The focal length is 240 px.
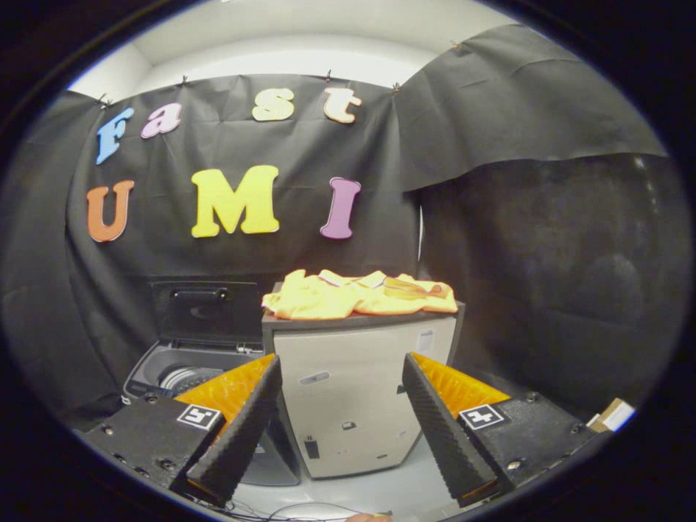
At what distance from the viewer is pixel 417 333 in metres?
0.41

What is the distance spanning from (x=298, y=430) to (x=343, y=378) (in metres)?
0.23

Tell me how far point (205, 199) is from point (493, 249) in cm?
105.7

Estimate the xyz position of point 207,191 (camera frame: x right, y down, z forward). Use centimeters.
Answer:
(-55.1, -31.9, 77.6)

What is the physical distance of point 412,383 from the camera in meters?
0.12

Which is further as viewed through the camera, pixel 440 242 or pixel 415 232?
pixel 415 232

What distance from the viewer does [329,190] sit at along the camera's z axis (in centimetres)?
94.5

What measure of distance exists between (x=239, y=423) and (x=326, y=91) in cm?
132.8

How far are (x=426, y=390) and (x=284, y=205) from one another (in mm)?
912

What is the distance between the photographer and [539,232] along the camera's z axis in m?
0.49

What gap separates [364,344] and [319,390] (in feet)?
0.48

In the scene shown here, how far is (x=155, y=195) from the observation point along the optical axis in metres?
0.71

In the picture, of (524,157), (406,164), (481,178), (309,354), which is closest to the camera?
(309,354)

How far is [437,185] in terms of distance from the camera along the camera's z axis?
0.87 meters

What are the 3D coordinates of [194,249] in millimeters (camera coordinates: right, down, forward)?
(-614, -57, 809)

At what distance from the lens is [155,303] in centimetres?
52.6

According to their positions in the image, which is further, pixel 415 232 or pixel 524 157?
pixel 415 232

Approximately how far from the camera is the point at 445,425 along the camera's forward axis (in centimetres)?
6.6

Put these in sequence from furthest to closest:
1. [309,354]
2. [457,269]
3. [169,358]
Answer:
[457,269]
[169,358]
[309,354]

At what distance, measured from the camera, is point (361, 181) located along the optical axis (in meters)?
0.98

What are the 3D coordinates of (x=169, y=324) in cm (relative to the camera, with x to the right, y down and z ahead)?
(-53.9, 21.7, 54.1)

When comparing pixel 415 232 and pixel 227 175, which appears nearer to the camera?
pixel 227 175

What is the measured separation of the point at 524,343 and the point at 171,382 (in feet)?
3.60
